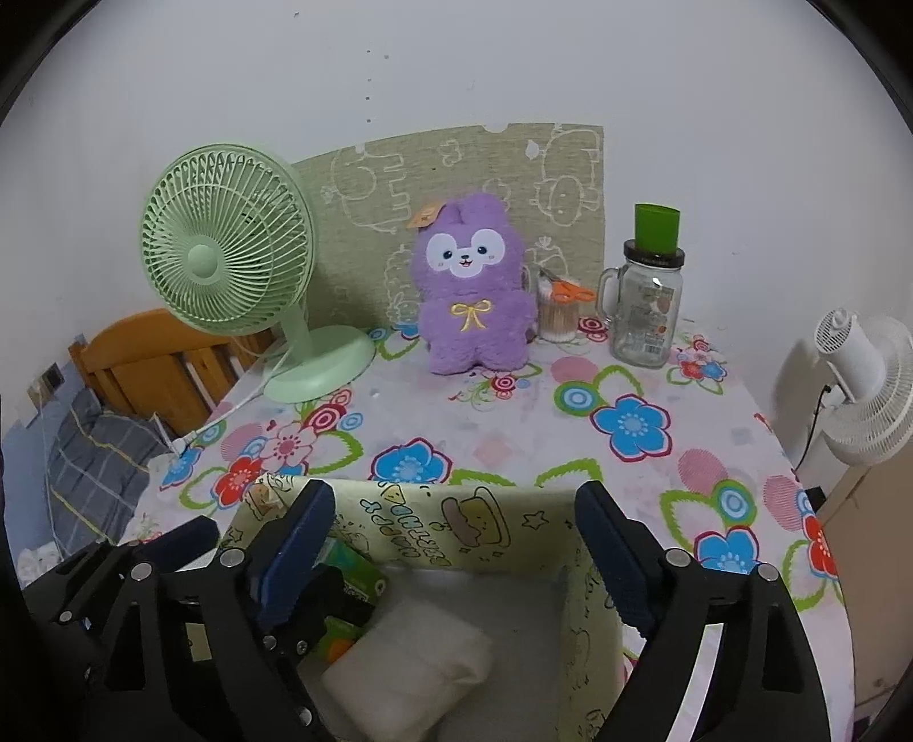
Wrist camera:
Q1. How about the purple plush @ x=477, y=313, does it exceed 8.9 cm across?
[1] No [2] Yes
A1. [2] Yes

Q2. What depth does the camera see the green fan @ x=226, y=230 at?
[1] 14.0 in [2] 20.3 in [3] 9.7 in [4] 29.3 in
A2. [3] 9.7 in

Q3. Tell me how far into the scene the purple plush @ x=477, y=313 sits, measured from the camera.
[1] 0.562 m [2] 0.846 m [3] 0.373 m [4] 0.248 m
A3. [3] 0.373 m

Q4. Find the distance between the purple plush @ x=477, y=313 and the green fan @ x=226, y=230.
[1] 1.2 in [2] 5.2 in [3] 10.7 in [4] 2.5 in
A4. [3] 10.7 in

